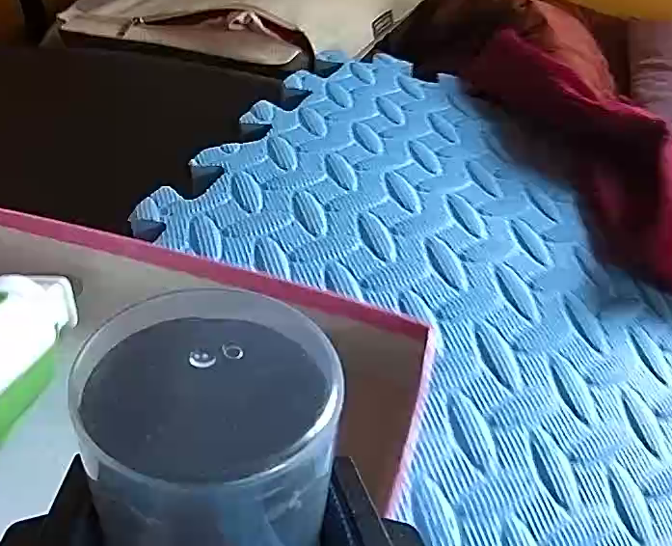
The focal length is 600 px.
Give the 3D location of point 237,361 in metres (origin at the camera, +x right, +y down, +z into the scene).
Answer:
(-0.015, 0.014, 0.090)

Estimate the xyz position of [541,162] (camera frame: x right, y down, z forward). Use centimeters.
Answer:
(11.3, -5.9, 30.4)

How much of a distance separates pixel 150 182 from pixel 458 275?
16.3cm

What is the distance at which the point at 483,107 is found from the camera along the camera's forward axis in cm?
34.0

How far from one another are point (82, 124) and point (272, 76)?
0.528 feet

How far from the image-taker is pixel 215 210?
254mm

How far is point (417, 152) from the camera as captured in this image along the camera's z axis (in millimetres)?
299

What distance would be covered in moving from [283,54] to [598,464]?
14.77 inches

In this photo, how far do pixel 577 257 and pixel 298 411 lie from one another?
0.675 feet

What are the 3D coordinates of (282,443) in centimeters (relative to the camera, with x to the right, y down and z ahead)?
(-0.7, 2.4, 8.0)

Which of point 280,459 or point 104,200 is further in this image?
point 104,200

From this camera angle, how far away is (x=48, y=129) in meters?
0.34

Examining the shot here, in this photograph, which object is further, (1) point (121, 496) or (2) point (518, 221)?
(2) point (518, 221)

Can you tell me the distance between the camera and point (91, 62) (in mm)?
416

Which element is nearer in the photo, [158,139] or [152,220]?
[152,220]

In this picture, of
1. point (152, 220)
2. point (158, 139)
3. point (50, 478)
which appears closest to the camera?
point (50, 478)

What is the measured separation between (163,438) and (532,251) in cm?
20.9

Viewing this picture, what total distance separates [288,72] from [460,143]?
188 millimetres

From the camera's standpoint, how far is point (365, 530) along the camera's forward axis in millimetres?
91

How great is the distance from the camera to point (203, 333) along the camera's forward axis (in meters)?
0.09

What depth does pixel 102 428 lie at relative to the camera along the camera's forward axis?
0.08m

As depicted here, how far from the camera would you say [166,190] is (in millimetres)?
262

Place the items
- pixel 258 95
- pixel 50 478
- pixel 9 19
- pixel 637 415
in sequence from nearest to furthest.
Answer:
1. pixel 50 478
2. pixel 637 415
3. pixel 258 95
4. pixel 9 19
